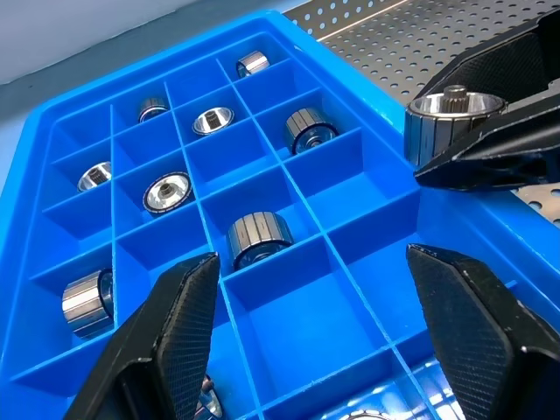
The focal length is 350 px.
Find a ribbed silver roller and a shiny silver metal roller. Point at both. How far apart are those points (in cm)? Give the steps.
Ribbed silver roller: pixel (261, 234), depth ≈ 18.2 cm
Shiny silver metal roller: pixel (88, 297), depth ≈ 16.7 cm
Difference in the image plane ≈ 8.9 cm
Depth difference = 18.2 − 16.7 = 1.5 cm
Distance = √(difference in the image plane² + depth difference²) = √(8.9² + 1.5²) = 9.0 cm
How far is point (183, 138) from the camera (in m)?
0.241
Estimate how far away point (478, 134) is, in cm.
10.6
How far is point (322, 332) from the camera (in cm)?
16.7
